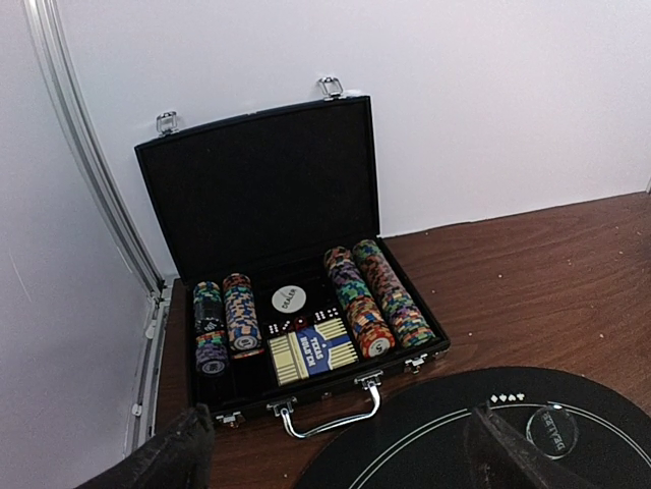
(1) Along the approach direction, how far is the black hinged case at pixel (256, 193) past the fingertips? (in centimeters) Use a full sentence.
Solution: Measured along the approach axis, the fingertips are short of the black hinged case at pixel (256, 193) by 35.6 centimeters.
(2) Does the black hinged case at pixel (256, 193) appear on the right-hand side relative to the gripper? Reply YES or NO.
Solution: NO
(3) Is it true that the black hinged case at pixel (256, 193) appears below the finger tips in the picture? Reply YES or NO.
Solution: NO.
